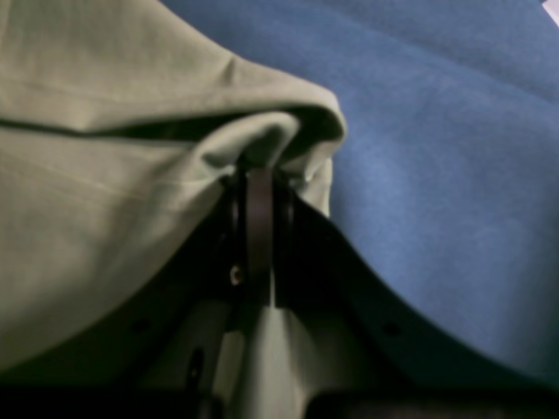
The z-distance from the camera to pixel [504, 301] is five inches.
From where the picture was taken, pixel [20, 304] is about four inches away.
The estimated depth of pixel [442, 123] from the camera is five inches.
Of pixel [420, 245] and pixel [23, 191], the one in front from the camera's view is pixel [23, 191].
The camera's distance to pixel [452, 127] comes out to five inches.
Pixel [29, 245] is at a depth of four inches.
The distance separating pixel [442, 123] and pixel [20, 304] is roughly seven inches.
